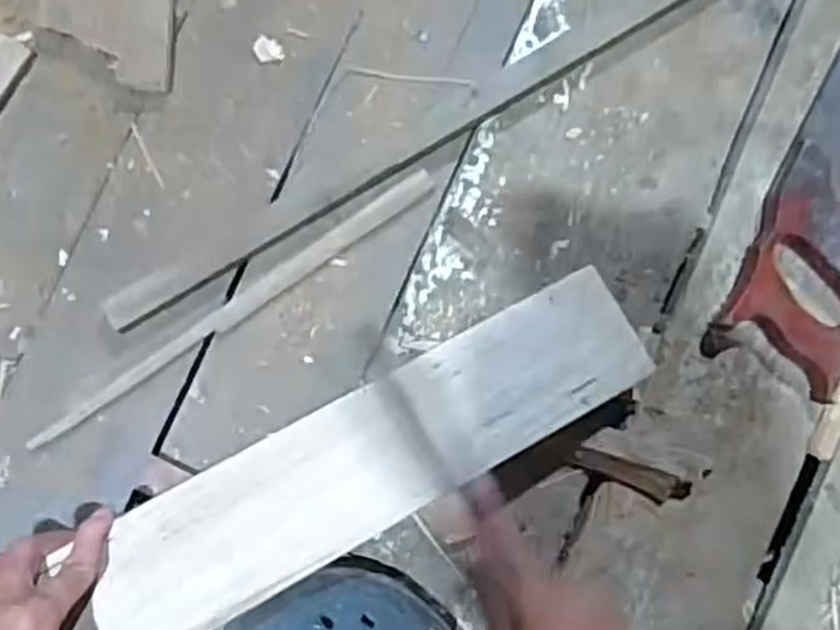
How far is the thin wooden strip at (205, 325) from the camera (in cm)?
56.3
